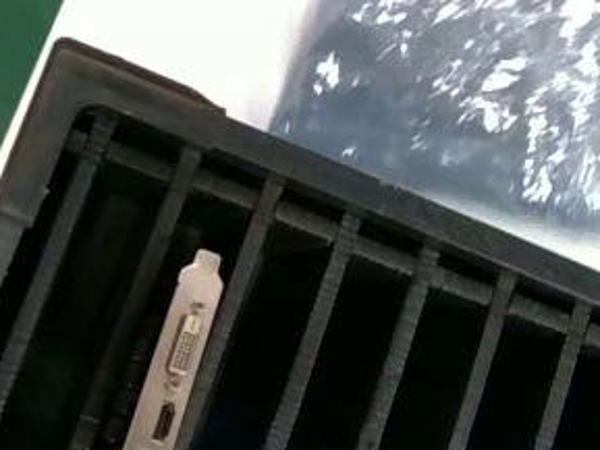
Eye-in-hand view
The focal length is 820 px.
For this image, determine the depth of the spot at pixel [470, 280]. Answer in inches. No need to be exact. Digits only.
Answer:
15
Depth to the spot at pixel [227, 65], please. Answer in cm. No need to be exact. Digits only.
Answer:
48
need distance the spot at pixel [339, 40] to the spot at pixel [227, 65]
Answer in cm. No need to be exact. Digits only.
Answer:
7
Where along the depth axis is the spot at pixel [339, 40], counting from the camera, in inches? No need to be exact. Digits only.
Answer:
20
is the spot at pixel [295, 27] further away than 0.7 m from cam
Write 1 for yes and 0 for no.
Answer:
0
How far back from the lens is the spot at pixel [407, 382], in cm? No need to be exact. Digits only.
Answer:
40
